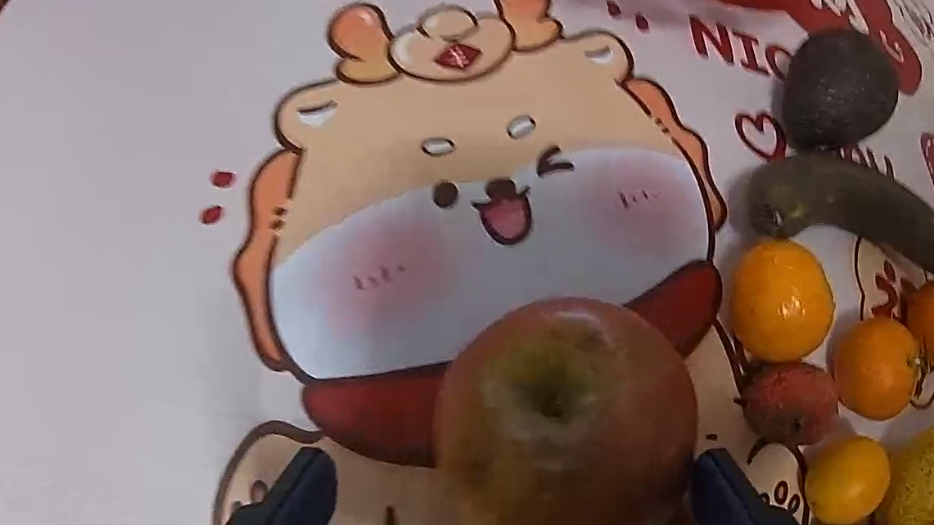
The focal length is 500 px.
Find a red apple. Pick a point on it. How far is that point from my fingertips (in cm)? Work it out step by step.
Where the fingertips would meet: at (505, 451), depth ≈ 13.1 cm
Red apple: at (566, 414), depth ≈ 9.9 cm
Ahead = object depth - fingertip depth = 9.9 - 13.1 = -3.2 cm
Right of the fingertips ≈ 1.2 cm
Down from the fingertips ≈ -1.6 cm
Total distance = √(ahead² + right² + down²) = √((-3.2)² + 1.2² + (-1.6)²) = 3.8 cm
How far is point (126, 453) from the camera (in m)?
0.128
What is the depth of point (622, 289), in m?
0.167
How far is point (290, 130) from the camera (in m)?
0.163
